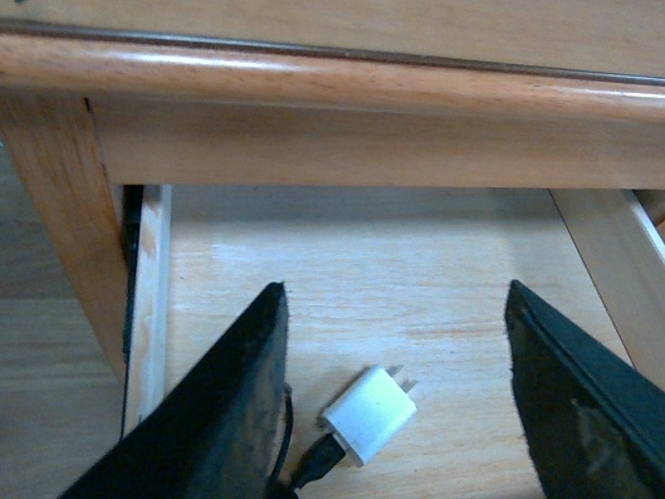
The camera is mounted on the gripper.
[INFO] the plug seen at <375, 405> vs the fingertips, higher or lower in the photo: Lower.
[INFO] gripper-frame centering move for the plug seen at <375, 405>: Right 0.5 inches, down 7.2 inches.
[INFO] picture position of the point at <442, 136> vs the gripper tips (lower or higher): Higher.
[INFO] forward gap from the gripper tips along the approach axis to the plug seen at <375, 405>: 4.7 inches.
